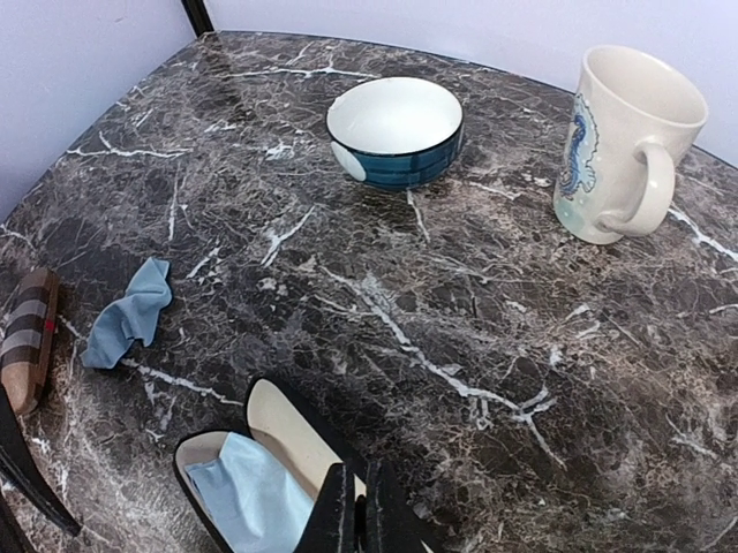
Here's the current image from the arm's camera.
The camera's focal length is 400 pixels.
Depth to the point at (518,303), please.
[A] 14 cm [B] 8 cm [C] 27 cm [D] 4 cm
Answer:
[C]
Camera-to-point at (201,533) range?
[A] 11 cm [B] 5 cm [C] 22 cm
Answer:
[C]
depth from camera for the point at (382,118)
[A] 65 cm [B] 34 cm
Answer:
[B]
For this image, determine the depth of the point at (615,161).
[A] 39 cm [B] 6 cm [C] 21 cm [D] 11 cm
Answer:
[C]
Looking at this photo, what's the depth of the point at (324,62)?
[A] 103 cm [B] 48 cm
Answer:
[B]
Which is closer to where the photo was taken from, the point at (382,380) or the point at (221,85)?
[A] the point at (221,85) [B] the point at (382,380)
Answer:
[B]
